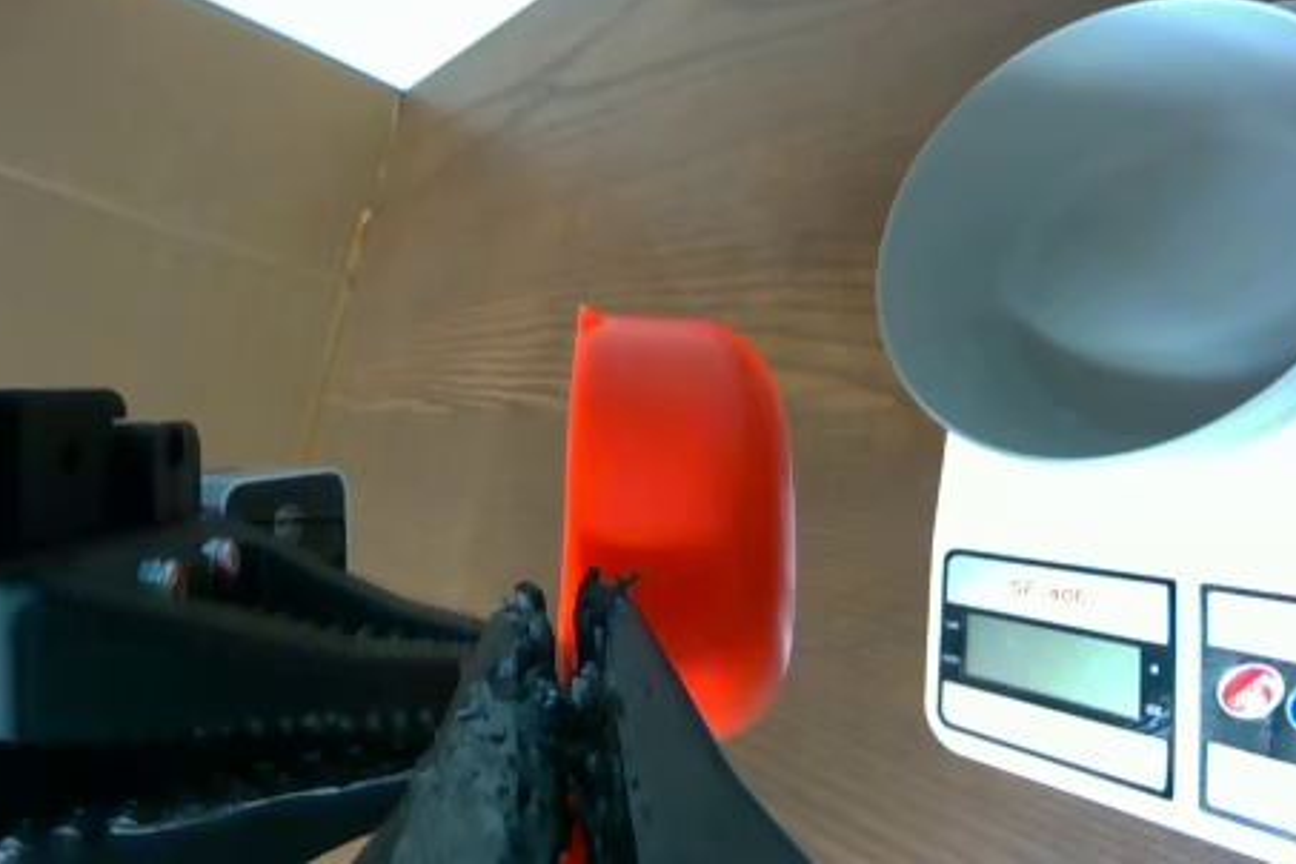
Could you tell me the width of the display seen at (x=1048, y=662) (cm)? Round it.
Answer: 2 cm, roughly.
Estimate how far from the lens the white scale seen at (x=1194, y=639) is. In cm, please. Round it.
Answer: Around 24 cm.
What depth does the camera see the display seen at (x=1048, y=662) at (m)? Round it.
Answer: About 0.27 m.
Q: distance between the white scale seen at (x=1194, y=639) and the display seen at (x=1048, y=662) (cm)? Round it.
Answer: Roughly 4 cm.
